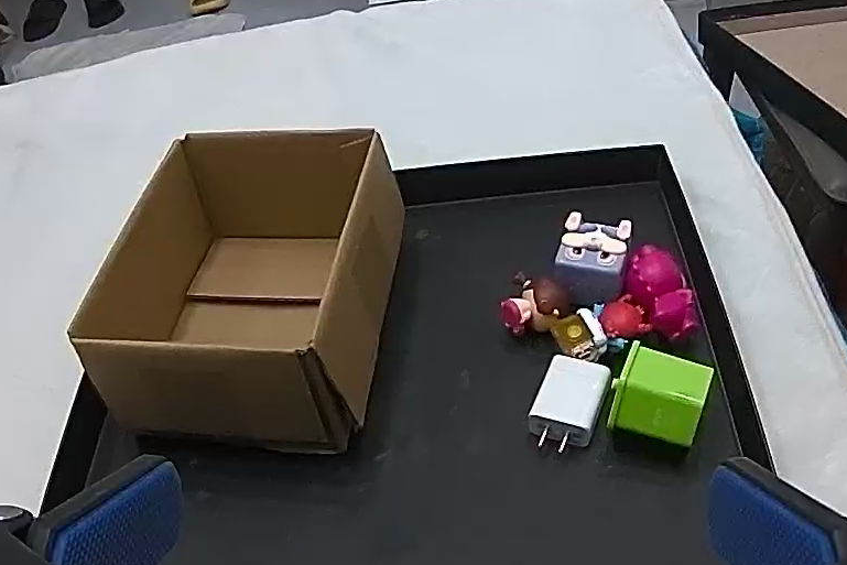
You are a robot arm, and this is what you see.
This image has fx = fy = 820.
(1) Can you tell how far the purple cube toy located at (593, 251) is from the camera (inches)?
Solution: About 20.5 inches.
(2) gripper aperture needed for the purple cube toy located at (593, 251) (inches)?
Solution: About 1.8 inches.
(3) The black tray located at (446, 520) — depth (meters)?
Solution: About 0.434 meters.
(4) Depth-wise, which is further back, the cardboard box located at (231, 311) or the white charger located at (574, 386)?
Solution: The cardboard box.
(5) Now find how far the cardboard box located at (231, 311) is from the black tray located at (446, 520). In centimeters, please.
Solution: About 22.2 centimeters.
